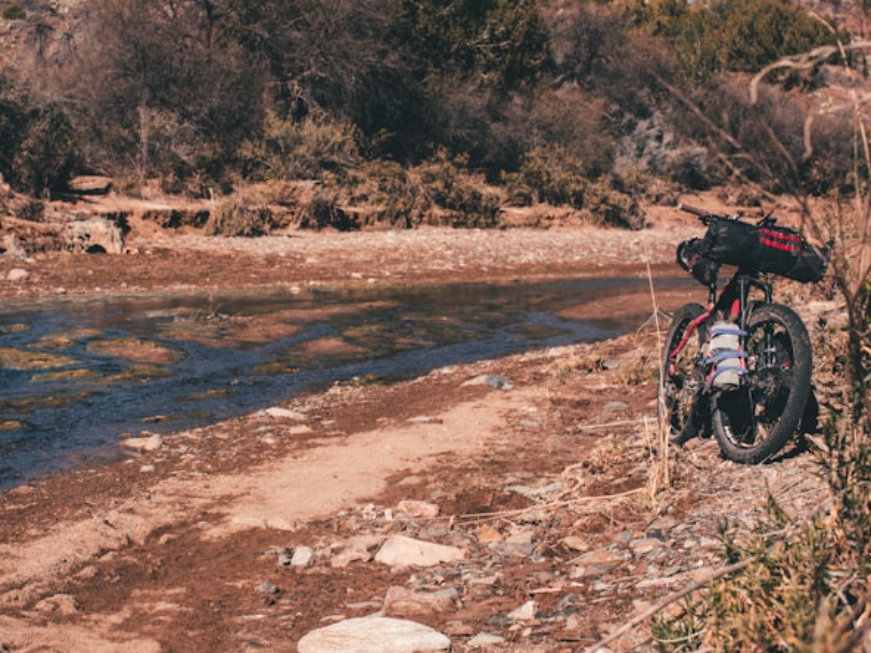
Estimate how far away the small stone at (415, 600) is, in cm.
503.1
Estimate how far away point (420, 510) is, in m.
6.570
